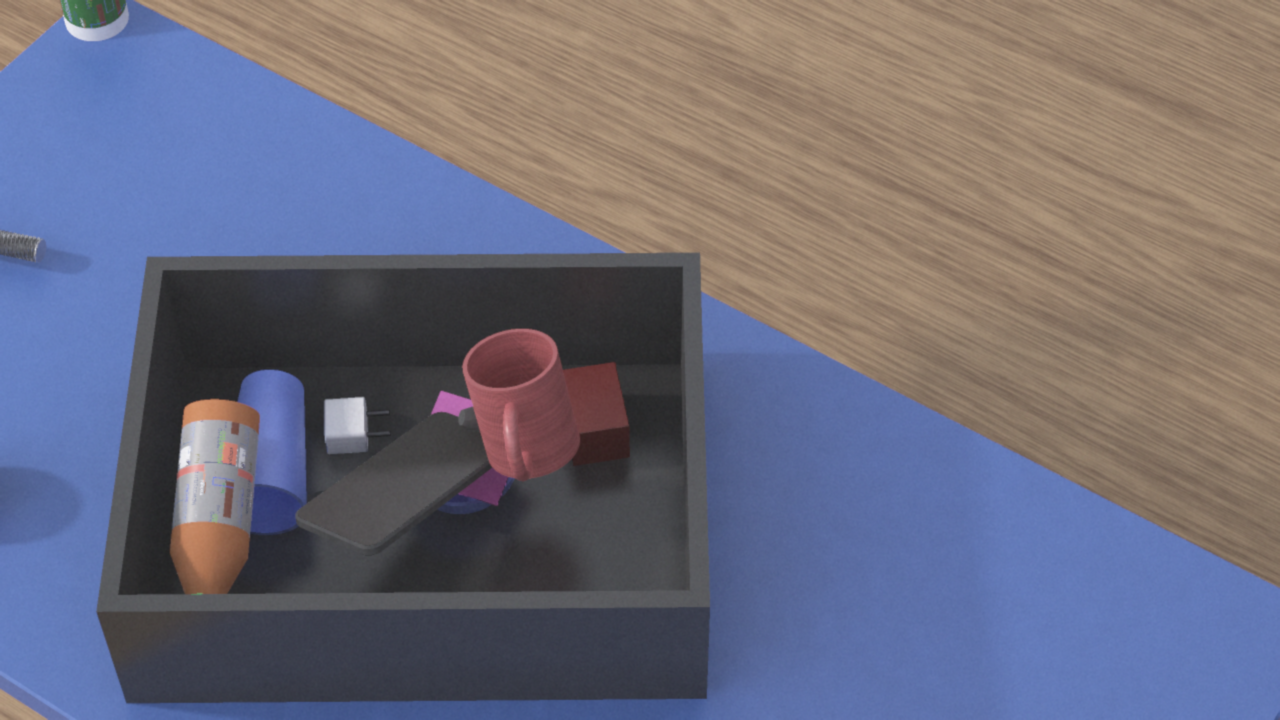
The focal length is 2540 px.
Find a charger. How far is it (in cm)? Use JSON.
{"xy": [349, 425], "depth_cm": 185.8}
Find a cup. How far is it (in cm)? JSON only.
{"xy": [277, 450], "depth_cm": 180.1}
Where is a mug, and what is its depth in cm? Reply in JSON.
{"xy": [521, 403], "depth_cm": 170.8}
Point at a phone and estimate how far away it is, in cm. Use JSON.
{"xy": [398, 486], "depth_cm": 175.1}
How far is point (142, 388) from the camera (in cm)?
176.4
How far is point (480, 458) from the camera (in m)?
1.774
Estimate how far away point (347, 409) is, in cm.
186.7
